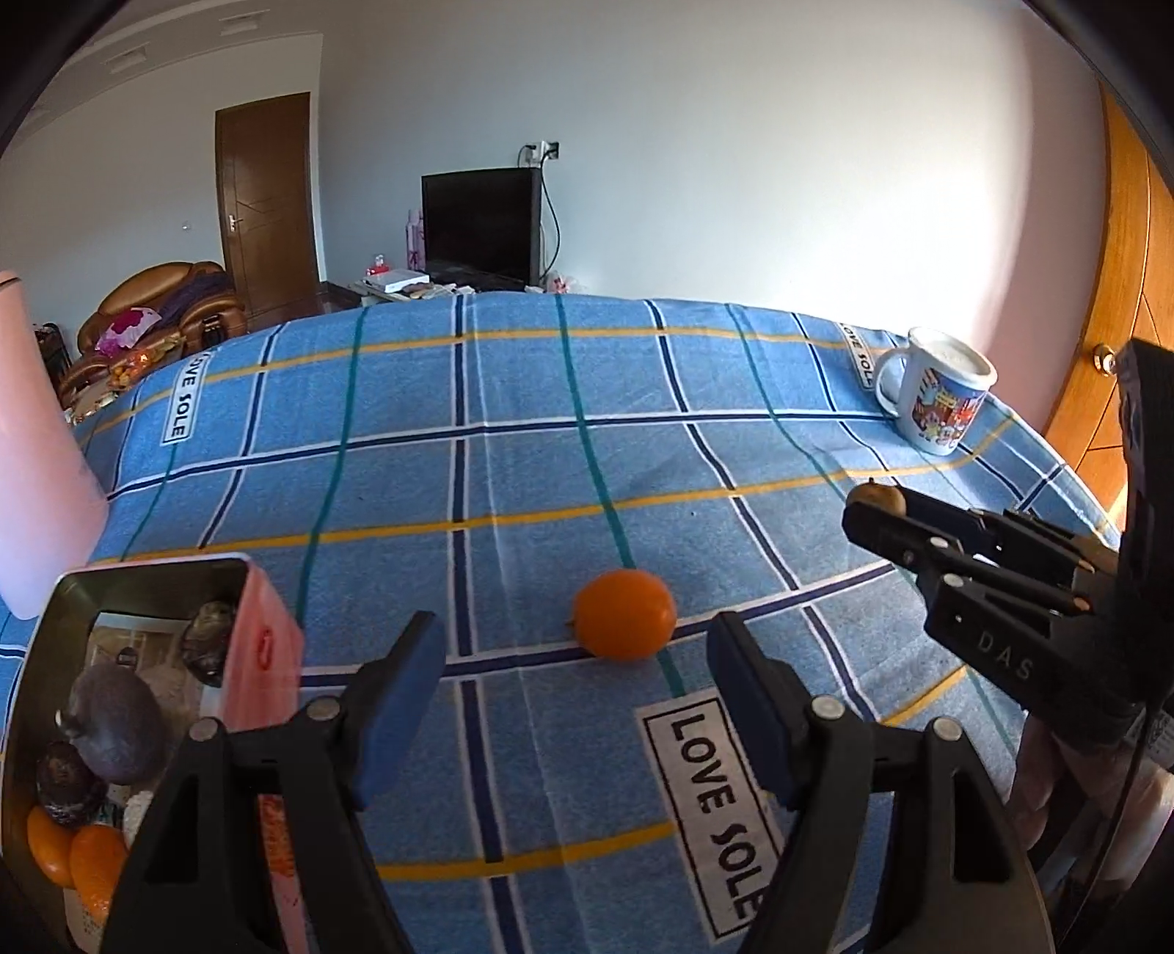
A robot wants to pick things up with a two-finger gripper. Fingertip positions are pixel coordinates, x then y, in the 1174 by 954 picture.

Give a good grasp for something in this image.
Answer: [[551, 630], [683, 618]]

